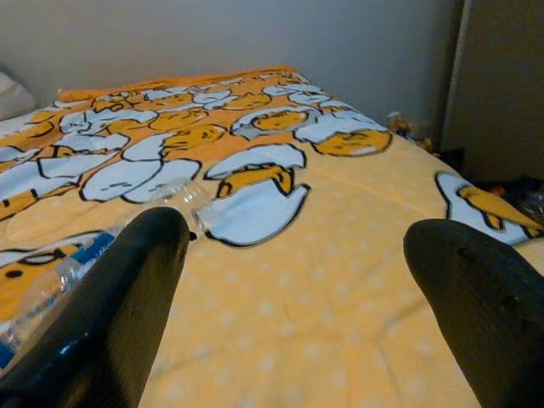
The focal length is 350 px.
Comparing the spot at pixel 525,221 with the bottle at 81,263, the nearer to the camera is the bottle at 81,263.
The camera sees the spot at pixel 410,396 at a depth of 20.3 cm.
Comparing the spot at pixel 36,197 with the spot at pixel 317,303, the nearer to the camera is the spot at pixel 317,303.
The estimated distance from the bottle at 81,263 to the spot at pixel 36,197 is 30.0 cm.
